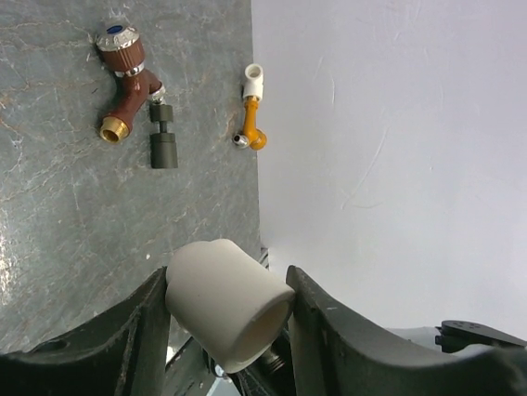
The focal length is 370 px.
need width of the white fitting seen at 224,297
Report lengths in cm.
3.3 cm.
